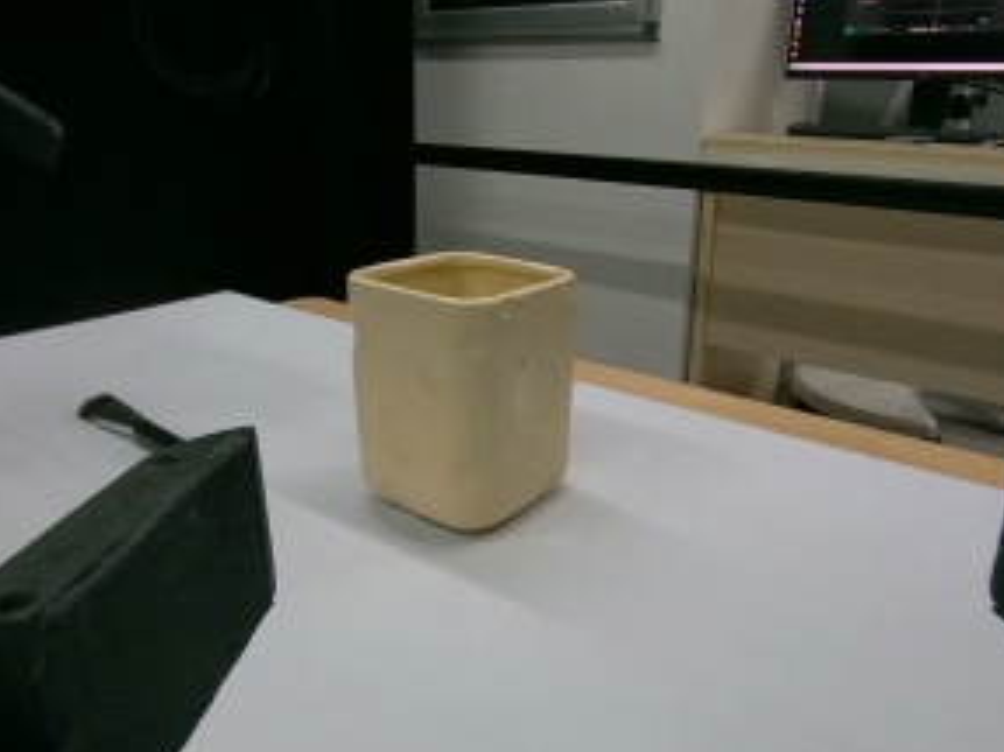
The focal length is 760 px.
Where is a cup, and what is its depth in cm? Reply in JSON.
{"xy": [460, 386], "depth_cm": 30.7}
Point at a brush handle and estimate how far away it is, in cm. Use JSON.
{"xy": [124, 421], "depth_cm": 42.6}
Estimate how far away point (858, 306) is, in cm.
142.0
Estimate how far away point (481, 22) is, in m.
1.625
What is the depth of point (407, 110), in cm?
160.6
